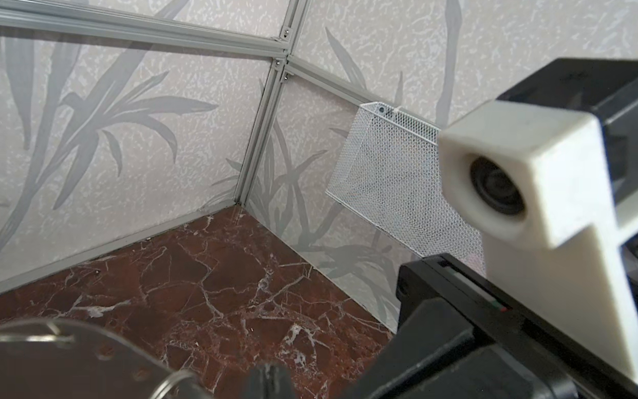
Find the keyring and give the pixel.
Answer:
[33,383]

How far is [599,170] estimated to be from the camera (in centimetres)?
9.0

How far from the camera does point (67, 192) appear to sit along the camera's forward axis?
0.521 m

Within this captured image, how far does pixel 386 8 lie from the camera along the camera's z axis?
2.245 feet

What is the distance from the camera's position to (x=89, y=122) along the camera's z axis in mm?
498

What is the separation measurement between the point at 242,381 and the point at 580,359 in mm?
496

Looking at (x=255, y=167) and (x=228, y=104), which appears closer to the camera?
(x=228, y=104)

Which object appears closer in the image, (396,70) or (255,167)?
(396,70)

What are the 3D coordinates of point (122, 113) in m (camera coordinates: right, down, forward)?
(-0.335, -0.136, 0.538)

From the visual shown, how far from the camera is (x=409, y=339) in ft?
0.437

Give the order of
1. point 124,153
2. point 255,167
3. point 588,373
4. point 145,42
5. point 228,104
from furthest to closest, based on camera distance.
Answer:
point 255,167
point 228,104
point 124,153
point 145,42
point 588,373

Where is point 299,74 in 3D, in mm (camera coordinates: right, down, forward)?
(-50, -266, 780)

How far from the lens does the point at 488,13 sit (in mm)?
614

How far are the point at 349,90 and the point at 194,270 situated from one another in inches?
18.46

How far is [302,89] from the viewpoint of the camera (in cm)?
80.3

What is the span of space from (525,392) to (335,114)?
709 millimetres

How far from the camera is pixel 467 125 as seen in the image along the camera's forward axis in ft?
0.360
